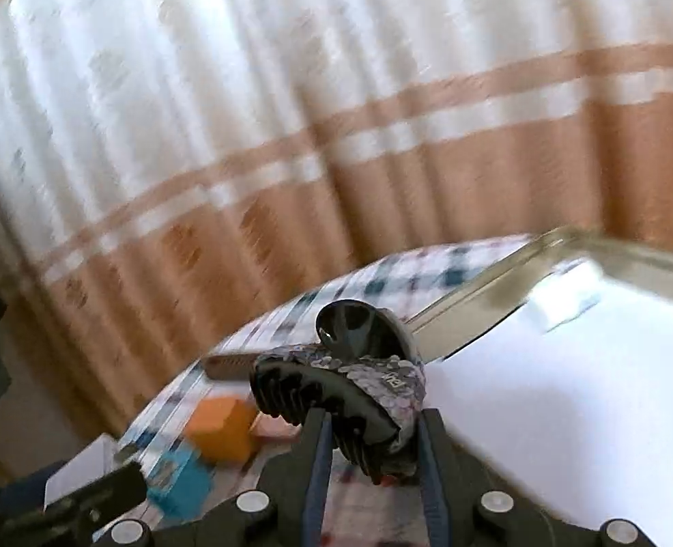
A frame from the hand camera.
When you look at this picture and think about how far things are from the camera, which would you say is nearer, the point at x=504, y=214 or the point at x=306, y=380? Use a full sentence.
Answer: When the point at x=504, y=214 and the point at x=306, y=380 are compared by distance to the camera, the closer is the point at x=306, y=380.
For this image, determine the depth of the point at x=230, y=508. Use a full sentence.
Answer: The distance from the camera to the point at x=230, y=508 is 7.2 cm.
How far is the point at x=523, y=465 from where the picture was taken? Use a full sentence.
Answer: The estimated depth of the point at x=523, y=465 from the camera is 18.8 cm.
Any idea how far the point at x=230, y=508 is from the point at x=523, y=465? Use a full sentence.
Answer: The actual distance between the point at x=230, y=508 and the point at x=523, y=465 is close to 17.6 cm.
Estimate depth: the point at x=194, y=53. Use a full sentence.
Answer: The photo places the point at x=194, y=53 at a depth of 50.4 cm.
For this image, determine the depth of the point at x=97, y=394. Use a full sentence.
Answer: The point at x=97, y=394 has a depth from the camera of 103.5 cm.
How far away does the point at x=341, y=390 sit from the point where this was shot? Use a full sentence.
Answer: From the lens, the point at x=341, y=390 is about 12.0 cm away.
Q: distance between the point at x=97, y=394 and the point at x=504, y=214? Use a full sentence.
Answer: In the real scene, the point at x=97, y=394 and the point at x=504, y=214 are separated by 113.2 cm, point to point.
